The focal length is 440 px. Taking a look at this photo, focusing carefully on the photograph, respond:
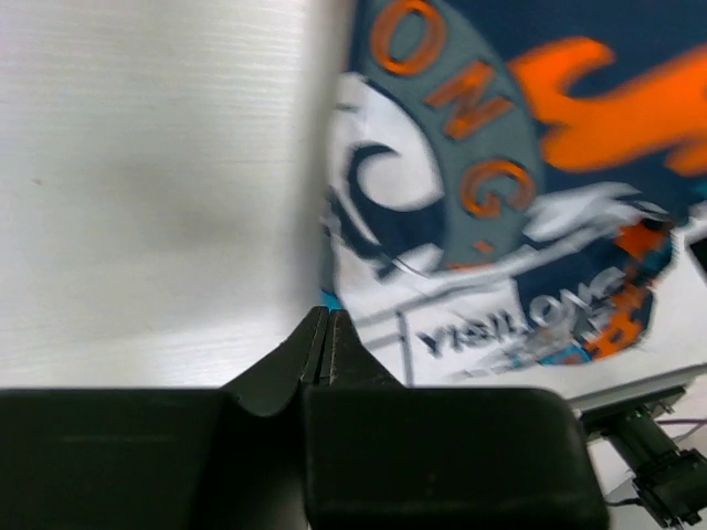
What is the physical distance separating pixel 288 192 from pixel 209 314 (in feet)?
0.260

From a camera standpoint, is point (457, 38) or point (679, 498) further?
point (679, 498)

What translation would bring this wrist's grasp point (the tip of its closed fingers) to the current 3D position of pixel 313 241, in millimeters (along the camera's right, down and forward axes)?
(-11, -31, 63)

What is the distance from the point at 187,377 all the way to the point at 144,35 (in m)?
0.180

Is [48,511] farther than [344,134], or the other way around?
[344,134]

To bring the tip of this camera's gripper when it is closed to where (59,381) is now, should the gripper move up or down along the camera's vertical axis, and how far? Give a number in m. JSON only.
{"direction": "down", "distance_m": 0.040}

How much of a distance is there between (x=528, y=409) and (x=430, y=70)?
14.1cm

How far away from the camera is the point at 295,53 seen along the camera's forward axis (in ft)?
0.500

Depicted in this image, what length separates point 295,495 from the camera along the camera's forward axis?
0.064 m

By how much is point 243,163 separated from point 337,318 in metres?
0.082

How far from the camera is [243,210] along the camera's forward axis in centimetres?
18.8

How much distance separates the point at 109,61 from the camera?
0.136 metres

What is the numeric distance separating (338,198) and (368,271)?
4.2 cm

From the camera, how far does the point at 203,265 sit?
201mm

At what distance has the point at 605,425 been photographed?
56.2 centimetres

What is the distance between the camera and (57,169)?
0.152m

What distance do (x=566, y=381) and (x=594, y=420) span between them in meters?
0.157

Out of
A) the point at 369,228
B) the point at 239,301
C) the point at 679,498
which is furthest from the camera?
the point at 679,498

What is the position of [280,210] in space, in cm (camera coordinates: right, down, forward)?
(-3.0, -2.7, 19.4)

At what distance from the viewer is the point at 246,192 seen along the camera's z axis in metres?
0.183

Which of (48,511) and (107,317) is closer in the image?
(48,511)

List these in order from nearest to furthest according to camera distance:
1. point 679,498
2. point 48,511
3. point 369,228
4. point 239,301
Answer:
point 48,511
point 369,228
point 239,301
point 679,498

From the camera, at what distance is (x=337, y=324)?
0.406ft

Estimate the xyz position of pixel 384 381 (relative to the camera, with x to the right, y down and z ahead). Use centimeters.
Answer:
(0.8, 2.1, 8.4)

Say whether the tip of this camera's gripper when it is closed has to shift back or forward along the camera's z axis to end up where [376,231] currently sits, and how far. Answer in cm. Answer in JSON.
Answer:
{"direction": "forward", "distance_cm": 3.8}

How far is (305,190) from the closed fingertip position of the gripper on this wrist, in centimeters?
6.8

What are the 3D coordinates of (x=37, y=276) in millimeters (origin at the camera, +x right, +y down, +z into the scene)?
(-128, 2, 176)
